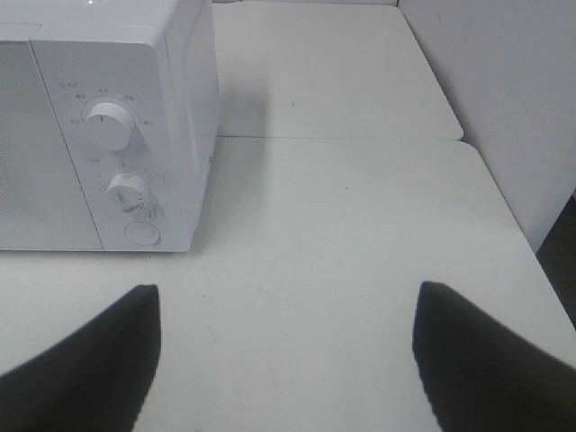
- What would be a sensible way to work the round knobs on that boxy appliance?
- Grip a knob lightly around its rim and turn it gently rather than pulling on it.
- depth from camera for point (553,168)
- 50.3 centimetres.
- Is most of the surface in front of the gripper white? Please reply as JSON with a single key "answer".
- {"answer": "yes"}
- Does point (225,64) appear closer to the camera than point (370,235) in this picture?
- No.
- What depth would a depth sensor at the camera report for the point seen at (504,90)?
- 61.0 centimetres.
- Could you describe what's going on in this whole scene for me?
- A pale, boxy appliance with round controls on its front stands at the upper left on a plain white surface. The rest of the surface is empty, and two dark, blurry gripper fingers reach in from the bottom corners.
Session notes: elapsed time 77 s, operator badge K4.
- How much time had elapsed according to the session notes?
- The notes say 77 s had elapsed.
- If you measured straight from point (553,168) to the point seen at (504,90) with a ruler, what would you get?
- 15.5 centimetres.
